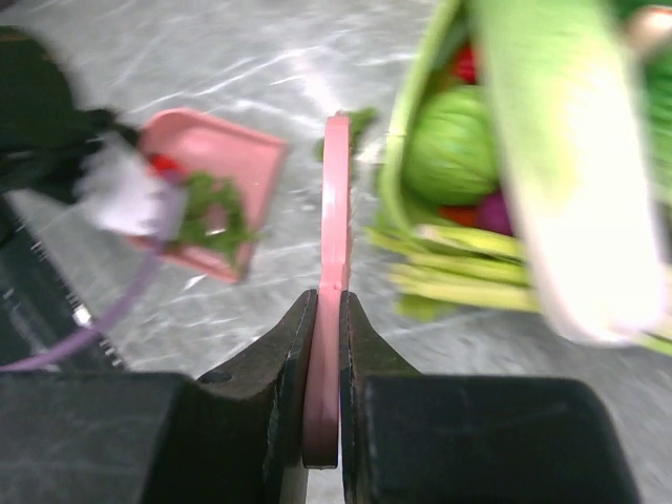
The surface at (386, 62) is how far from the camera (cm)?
39.4 cm.

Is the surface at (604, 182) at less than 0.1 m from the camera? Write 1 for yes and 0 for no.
0

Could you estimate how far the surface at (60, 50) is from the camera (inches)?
The depth is 16.7 in.

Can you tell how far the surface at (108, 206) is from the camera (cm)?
About 27.6 cm.

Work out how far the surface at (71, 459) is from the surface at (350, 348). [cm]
Around 6.5 cm.

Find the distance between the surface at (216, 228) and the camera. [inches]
It's roughly 16.0 in from the lens.

